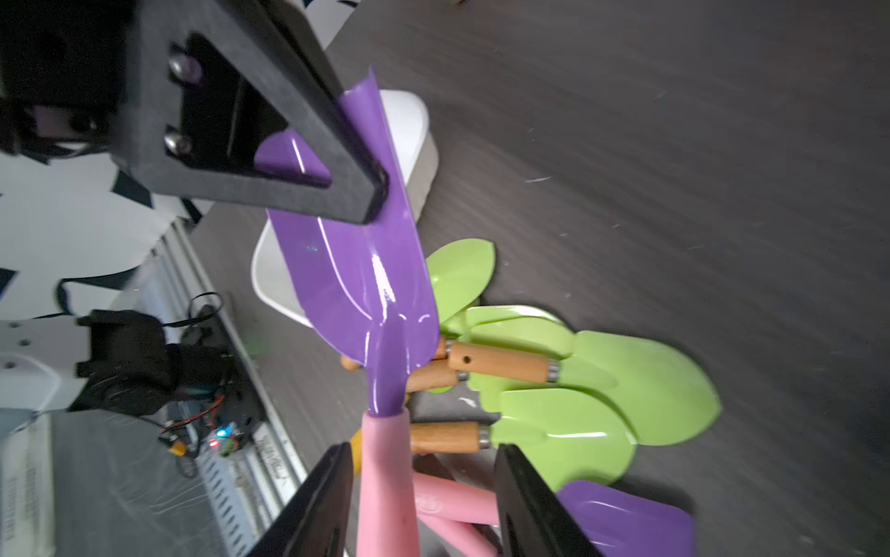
If I wanted my jaws lined up with the pink handle at pixel column 387, row 437, how far would I slide sideways?
Answer: From here, 1.5 cm to the left.
If the jaws kept going straight ahead, would they pass within 3.5 cm of the purple blade at pixel column 359, row 277? Reply YES or NO.
Answer: NO
What is the projected distance from the fingertips to the purple blade at pixel column 359, row 277 along the approach direction?
Answer: The purple blade at pixel column 359, row 277 is 4.2 cm ahead.
Determine the axial distance between the fingertips and the pink handle at pixel column 387, row 437.
Answer: About 1.2 cm along the axis.
